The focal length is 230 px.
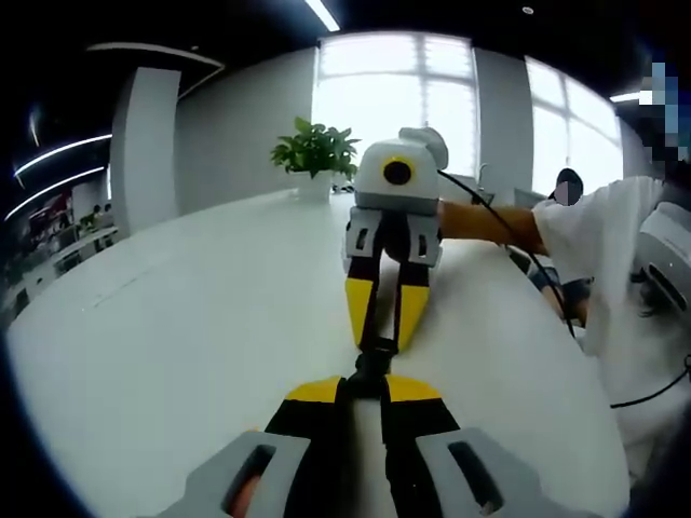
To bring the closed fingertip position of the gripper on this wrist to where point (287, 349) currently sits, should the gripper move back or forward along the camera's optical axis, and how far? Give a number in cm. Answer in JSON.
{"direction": "forward", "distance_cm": 2.5}

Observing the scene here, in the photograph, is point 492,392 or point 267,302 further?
point 267,302

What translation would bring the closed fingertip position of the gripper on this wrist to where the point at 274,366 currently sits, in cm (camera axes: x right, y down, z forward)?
(-4.9, 1.1, 0.9)

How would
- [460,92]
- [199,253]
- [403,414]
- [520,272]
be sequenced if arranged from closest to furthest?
[403,414] → [520,272] → [199,253] → [460,92]

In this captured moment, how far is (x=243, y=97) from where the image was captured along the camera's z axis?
201.5 cm

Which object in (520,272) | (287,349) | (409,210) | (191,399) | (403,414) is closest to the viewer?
(403,414)

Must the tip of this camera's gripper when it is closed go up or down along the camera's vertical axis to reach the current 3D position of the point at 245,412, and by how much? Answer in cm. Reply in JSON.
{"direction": "down", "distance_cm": 2.8}

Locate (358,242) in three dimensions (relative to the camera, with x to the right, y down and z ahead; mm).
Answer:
(3, -25, 193)

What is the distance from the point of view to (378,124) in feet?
6.645

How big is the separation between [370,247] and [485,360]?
0.125 metres

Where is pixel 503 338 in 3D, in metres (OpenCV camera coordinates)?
(0.122, 0.055, 0.153)

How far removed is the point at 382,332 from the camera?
0.174 meters

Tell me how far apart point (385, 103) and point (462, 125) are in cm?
83.2

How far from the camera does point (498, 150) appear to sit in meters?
1.760

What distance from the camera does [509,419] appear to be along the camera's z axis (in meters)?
0.085

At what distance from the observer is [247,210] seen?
0.699m

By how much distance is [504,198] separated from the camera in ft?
6.373

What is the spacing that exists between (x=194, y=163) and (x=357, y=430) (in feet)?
12.266

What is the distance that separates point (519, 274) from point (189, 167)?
386.6 centimetres

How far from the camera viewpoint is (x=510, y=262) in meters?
0.303

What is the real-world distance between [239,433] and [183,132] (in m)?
4.097

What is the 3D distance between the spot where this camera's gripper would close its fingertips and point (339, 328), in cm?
5.1

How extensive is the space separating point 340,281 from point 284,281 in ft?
0.205

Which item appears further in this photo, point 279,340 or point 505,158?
point 505,158

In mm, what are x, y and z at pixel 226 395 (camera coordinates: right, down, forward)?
(-77, 74, 106)

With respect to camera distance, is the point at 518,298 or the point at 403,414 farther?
the point at 518,298

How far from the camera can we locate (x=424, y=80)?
5.514ft
